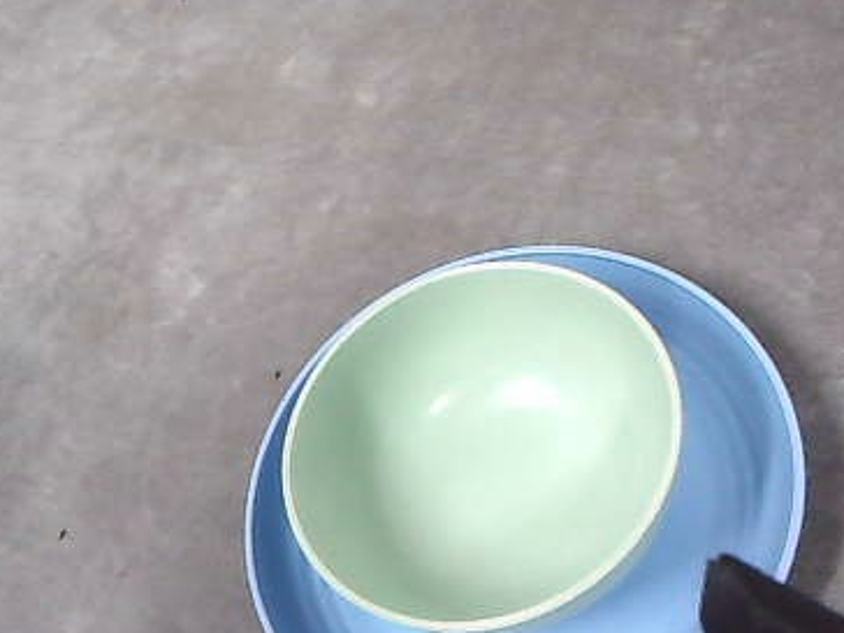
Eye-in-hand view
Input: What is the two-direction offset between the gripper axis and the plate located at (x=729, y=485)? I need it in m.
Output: right 0.139, down 0.102
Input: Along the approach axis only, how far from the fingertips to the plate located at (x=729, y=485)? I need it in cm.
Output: 20.9
